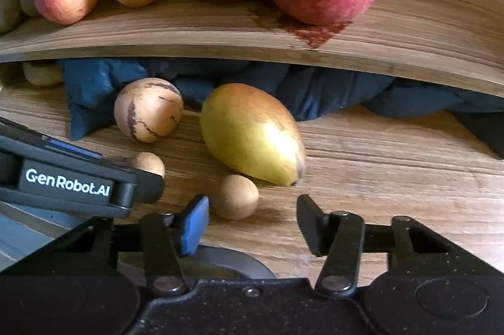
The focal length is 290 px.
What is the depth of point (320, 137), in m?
0.200
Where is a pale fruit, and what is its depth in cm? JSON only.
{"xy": [250, 132], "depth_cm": 15.6}
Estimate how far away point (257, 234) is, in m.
0.165
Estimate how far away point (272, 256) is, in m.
0.156
